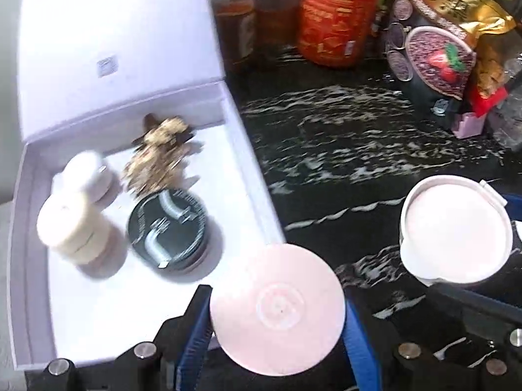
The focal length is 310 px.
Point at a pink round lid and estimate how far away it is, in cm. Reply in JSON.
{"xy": [278, 309], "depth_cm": 10.5}
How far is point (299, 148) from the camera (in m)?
0.315
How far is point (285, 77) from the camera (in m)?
0.371
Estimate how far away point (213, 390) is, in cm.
20.2
